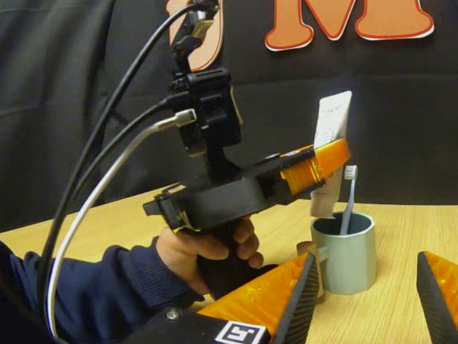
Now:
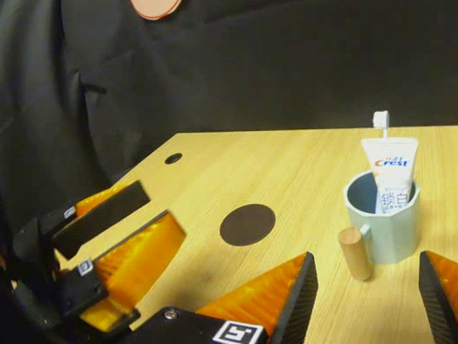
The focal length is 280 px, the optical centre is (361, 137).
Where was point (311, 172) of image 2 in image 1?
[289, 226]
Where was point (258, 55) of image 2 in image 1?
[267, 122]
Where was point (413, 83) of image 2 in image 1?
[392, 160]
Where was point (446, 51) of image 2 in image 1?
[422, 132]
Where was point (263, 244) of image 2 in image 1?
hidden
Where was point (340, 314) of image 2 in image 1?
hidden
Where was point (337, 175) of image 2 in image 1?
hidden
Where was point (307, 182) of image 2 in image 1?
[283, 232]
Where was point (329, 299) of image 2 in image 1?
hidden
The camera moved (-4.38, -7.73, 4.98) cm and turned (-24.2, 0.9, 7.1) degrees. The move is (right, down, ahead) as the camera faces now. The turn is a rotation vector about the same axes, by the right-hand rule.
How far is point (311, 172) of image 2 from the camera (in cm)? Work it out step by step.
Match in image 1: (289, 226)
Lens distortion: too large to triangulate
Depth by eye ≈ 45.8 cm
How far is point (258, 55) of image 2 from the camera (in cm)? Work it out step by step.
Match in image 1: (267, 122)
Lens distortion: too large to triangulate
Depth by eye ≈ 48.0 cm
